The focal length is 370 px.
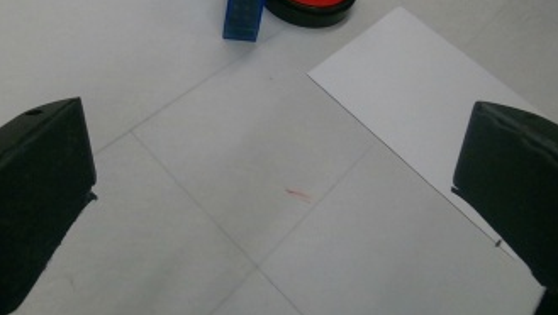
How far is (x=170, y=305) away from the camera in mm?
152

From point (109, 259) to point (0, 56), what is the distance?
0.129 m

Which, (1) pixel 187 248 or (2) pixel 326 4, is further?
(2) pixel 326 4

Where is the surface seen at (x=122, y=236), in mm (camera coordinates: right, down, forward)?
(-69, 35, 159)

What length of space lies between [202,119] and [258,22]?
6.9 centimetres

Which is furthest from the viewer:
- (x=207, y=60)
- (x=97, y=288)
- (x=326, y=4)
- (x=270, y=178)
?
(x=326, y=4)

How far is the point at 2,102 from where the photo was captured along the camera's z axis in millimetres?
173

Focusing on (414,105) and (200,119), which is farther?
(414,105)

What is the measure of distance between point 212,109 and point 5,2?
0.140m

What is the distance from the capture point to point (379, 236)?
0.187 metres

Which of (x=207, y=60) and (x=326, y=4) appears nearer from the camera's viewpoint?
(x=207, y=60)

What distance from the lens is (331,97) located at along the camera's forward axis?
22.0 centimetres

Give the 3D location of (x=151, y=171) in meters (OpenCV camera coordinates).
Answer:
(-0.062, 0.007, 0.175)

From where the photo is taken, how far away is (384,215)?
0.193 m

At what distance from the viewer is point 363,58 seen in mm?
240

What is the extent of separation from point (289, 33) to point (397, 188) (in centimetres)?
11.7

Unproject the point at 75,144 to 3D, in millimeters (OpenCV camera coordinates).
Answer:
(-44, -3, 77)

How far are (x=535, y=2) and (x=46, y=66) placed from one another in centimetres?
36.3

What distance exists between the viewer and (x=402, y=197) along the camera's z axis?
0.201 m

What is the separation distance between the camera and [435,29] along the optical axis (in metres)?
0.268

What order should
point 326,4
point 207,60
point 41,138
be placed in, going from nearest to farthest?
point 41,138, point 207,60, point 326,4

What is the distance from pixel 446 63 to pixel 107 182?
8.86 inches

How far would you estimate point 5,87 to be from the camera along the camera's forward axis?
0.581ft
